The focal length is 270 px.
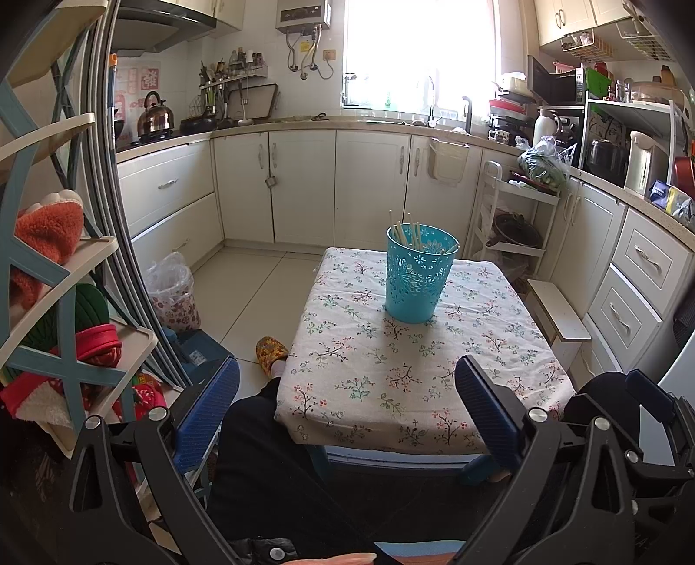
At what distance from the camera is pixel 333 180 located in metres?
1.318

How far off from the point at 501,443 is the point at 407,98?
1931mm

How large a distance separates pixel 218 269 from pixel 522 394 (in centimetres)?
153.4

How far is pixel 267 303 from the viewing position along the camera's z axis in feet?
3.999

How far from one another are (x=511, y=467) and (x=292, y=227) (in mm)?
1542

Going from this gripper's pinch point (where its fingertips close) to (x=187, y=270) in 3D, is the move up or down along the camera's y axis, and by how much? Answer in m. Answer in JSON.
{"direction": "up", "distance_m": 0.082}

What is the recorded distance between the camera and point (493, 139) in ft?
3.901

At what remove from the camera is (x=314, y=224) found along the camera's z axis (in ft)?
4.834

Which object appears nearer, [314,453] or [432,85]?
[314,453]

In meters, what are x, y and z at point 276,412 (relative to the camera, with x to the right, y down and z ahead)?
(-0.095, 0.181, 0.332)

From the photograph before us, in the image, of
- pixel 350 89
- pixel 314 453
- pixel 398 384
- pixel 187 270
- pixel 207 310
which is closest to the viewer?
pixel 398 384

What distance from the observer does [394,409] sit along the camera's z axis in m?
0.337

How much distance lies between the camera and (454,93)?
136.3cm

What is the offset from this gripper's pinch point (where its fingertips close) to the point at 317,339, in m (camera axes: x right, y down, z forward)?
(-0.048, 0.063, 0.323)

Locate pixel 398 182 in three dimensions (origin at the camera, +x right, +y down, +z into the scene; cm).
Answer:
(26.8, -50.2, 126.6)

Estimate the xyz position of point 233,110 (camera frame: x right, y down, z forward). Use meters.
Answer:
(-0.794, -1.218, 1.489)

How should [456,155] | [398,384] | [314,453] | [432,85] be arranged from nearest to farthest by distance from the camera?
1. [398,384]
2. [314,453]
3. [456,155]
4. [432,85]

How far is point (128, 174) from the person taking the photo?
762 millimetres

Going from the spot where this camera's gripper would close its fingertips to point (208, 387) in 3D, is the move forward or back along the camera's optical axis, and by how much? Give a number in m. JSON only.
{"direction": "back", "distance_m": 0.050}

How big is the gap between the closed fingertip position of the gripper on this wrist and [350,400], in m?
0.256

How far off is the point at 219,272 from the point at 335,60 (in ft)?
5.203

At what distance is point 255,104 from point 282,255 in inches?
43.71

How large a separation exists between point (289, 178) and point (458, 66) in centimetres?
141.0

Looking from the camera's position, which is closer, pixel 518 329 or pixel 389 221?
pixel 518 329

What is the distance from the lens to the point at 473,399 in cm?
9.0

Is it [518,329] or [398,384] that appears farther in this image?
[518,329]

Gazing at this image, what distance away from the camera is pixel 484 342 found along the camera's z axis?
0.451 m
